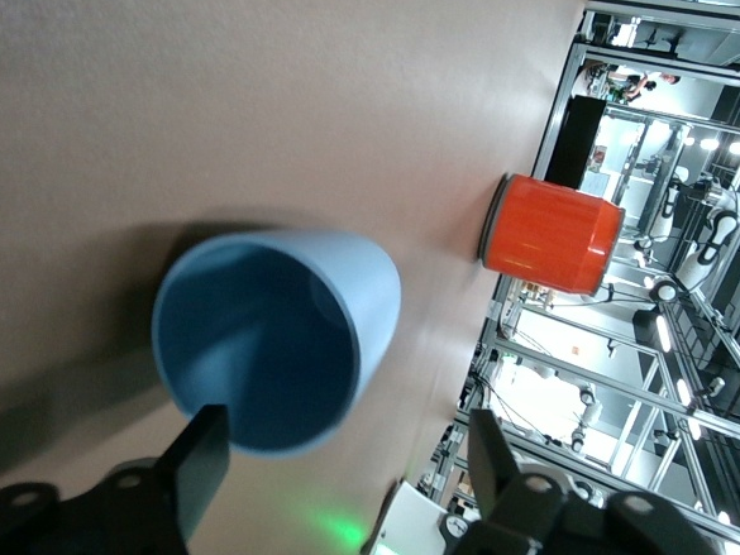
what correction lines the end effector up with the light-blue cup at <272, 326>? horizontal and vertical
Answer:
Left: 3.9 cm, up: 2.5 cm
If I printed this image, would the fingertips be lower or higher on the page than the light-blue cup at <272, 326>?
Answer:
Lower
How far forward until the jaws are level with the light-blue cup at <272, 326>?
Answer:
6.3 cm
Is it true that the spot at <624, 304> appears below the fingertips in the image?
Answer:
No
